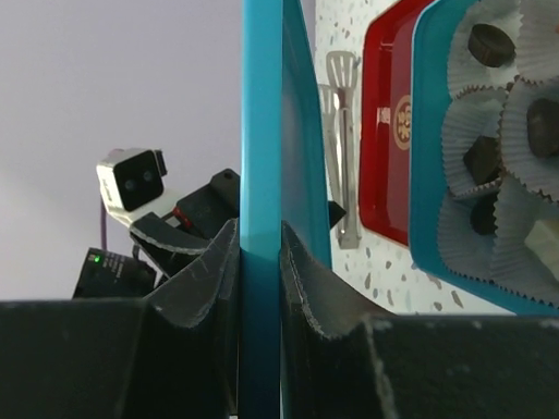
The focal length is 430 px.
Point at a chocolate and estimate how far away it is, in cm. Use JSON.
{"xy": [549, 125], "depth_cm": 23.5}
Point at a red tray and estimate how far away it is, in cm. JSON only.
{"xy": [391, 120], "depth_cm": 47.3}
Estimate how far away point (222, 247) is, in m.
0.11
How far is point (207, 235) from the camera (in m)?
0.33
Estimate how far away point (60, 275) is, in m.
0.80
